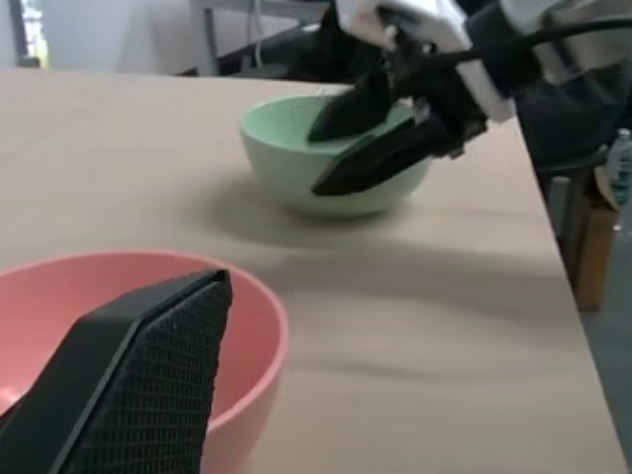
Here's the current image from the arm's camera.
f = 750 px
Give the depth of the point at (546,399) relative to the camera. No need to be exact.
Approximately 12 inches
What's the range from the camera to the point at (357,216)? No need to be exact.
Approximately 18 inches
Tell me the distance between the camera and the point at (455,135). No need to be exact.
Approximately 15 inches
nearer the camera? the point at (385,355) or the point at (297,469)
The point at (297,469)
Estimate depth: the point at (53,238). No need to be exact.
Approximately 17 inches
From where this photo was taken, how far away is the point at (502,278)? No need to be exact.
Approximately 15 inches
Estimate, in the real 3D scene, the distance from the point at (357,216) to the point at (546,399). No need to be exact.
Approximately 8 inches
